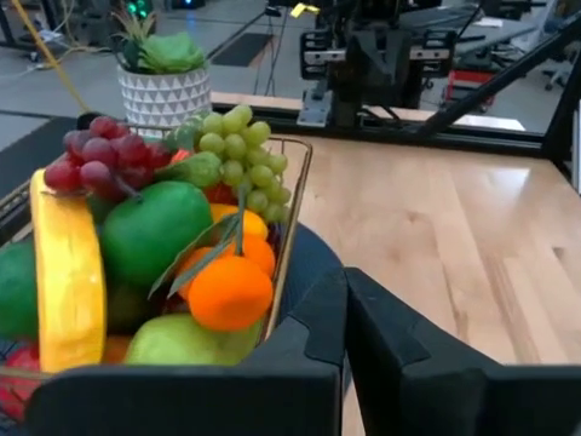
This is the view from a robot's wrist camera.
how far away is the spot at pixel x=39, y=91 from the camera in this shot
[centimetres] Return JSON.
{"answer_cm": 321.7}

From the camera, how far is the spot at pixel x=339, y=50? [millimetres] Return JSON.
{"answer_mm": 462}

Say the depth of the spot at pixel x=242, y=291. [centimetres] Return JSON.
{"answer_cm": 20.0}

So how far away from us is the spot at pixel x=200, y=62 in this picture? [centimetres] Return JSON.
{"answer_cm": 57.7}

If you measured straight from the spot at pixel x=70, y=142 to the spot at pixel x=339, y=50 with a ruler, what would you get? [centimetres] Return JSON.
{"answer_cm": 32.1}

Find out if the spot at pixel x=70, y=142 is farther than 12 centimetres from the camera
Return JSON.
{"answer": true}

